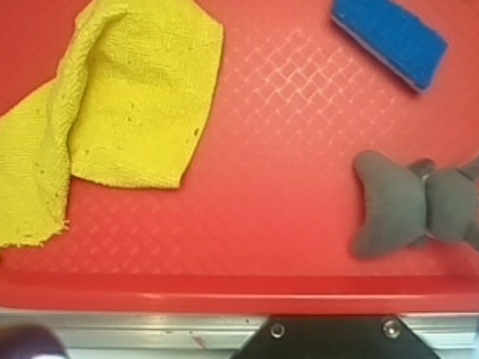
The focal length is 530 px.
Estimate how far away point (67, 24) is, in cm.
30.1
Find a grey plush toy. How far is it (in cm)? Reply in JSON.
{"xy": [428, 203], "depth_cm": 26.5}
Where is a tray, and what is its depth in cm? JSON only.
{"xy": [283, 281], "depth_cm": 28.7}
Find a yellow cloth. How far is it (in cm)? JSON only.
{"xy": [107, 101], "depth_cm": 29.1}
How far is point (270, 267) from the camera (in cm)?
29.2
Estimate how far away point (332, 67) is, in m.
0.301
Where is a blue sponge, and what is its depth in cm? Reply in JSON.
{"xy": [388, 27], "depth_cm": 28.2}
